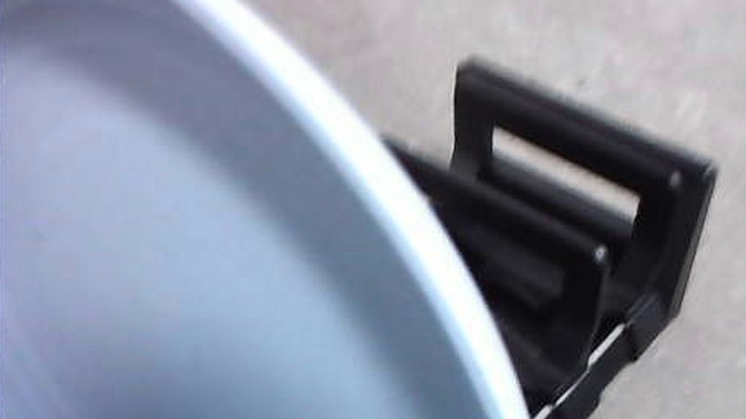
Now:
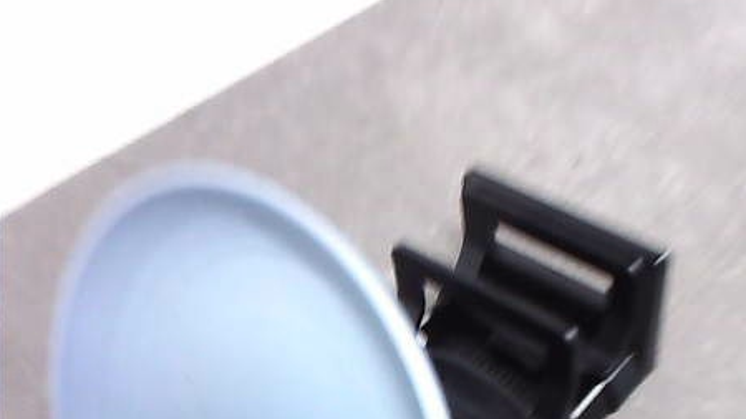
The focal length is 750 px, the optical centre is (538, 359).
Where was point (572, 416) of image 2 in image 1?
[589, 362]
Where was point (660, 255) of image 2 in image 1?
[706, 168]
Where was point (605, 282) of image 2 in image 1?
[631, 204]
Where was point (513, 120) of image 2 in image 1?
[505, 36]
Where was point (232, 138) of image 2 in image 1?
hidden
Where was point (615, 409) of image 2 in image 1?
[636, 359]
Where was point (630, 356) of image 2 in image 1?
[656, 296]
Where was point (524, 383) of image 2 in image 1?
[528, 322]
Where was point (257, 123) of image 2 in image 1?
hidden
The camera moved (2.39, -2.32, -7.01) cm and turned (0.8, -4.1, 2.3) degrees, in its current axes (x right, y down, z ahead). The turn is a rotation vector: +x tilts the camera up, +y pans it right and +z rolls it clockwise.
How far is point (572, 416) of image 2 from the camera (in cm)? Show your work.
Match in image 1: (589, 362)
Lens distortion: small
Without the rotation = (589, 362) rotated by (-0.8, 4.1, -2.3) degrees = (644, 369)
Shift in x = 644 - 572 = 72 px
Pixels from centre = 644 - 538 = 106 px
Depth = (focal length * move right - pixels from centre * move ahead) / shift = (750 * 2.39 - 106 * (-7.01)) / 72 = (1792.5 - (-743.06)) / 72 = 2535.56 / 72 = 35.2 cm
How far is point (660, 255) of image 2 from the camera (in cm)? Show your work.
Match in image 1: (706, 168)
Lens distortion: small
Without the rotation = (706, 168) rotated by (-0.8, 4.1, -2.3) degrees = (755, 168)
Shift in x = 755 - 660 = 95 px
Pixels from centre = 755 - 538 = 217 px
Depth = (focal length * move right - pixels from centre * move ahead) / shift = (750 * 2.39 - 217 * (-7.01)) / 95 = (1792.5 - (-1521.17)) / 95 = 3313.67 / 95 = 34.9 cm
